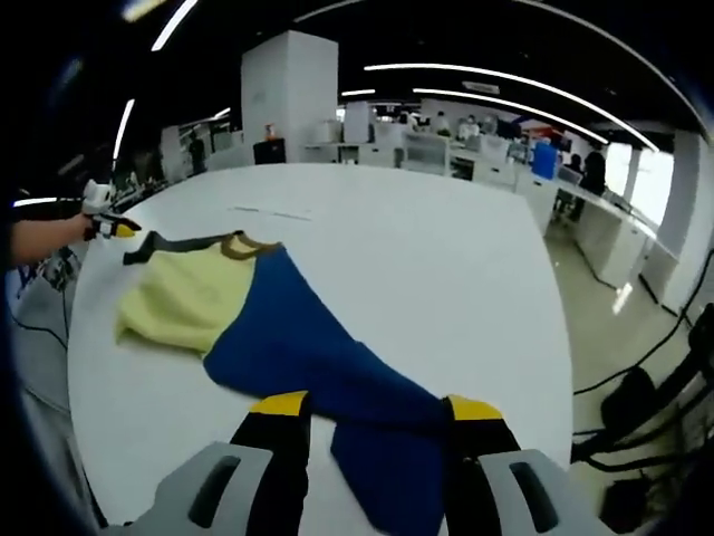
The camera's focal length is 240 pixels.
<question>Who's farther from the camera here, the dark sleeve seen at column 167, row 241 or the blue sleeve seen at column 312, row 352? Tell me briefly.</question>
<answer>Probably the dark sleeve.</answer>
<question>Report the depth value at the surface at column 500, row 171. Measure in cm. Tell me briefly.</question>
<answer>The surface at column 500, row 171 sits about 165.1 cm away.</answer>
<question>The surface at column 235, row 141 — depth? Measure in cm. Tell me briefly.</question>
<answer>About 269.0 cm.</answer>
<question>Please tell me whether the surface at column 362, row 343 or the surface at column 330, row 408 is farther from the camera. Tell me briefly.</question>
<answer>Farther: the surface at column 362, row 343</answer>
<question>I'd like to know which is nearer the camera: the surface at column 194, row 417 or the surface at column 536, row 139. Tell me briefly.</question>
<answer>The surface at column 194, row 417 is closer to the camera.</answer>
